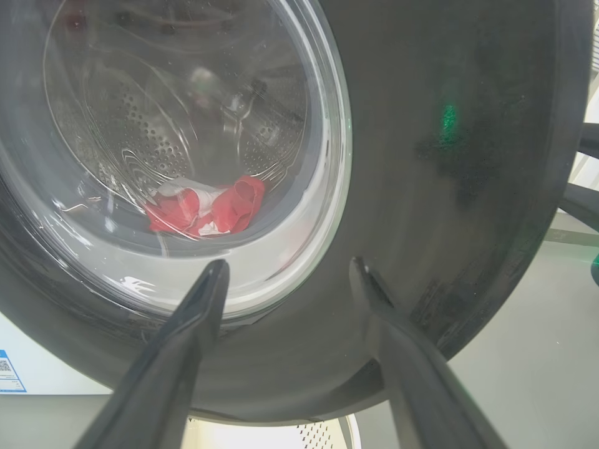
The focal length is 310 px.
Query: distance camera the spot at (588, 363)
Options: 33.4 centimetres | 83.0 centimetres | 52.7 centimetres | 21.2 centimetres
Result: 83.0 centimetres
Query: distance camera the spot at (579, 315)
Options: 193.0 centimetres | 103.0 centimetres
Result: 103.0 centimetres
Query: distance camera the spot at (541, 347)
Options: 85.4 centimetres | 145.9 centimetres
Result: 85.4 centimetres
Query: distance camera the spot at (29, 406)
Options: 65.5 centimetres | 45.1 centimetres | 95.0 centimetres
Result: 45.1 centimetres
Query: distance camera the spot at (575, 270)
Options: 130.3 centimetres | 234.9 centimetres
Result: 130.3 centimetres
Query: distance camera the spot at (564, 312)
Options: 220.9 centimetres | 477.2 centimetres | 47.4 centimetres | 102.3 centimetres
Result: 102.3 centimetres
